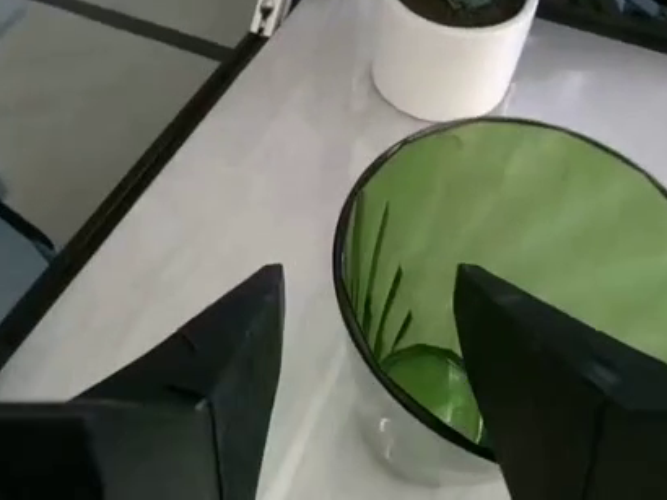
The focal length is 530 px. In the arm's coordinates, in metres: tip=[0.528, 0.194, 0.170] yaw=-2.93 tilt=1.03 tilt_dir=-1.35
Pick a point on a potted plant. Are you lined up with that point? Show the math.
Potted plant: at (454, 12)
Going straight down, the gripper lands at: (364, 475)
Error right in the picture ≈ 0.061 m
Error up in the picture ≈ 0.251 m
Picture right, in the arm's axes = (cos(yaw), sin(yaw)) = (cos(-2.93), sin(-2.93)) = (-0.978, -0.210)
Picture up, in the arm's axes = (-sin(yaw), cos(yaw)) = (0.210, -0.978)
Move = error right × picture right + error up × picture up = 0.061 × (-0.978, -0.210) + 0.251 × (0.210, -0.978) = (-0.007, -0.258) m
New position = tip + move = (0.528, 0.194) + (-0.007, -0.258) = (0.521, -0.064) m
Length of the move = √((-0.007)² + (-0.258)²) = 0.258 m
Lined up (within 0.02 m)? 0.258 ≥ 0.02, so no
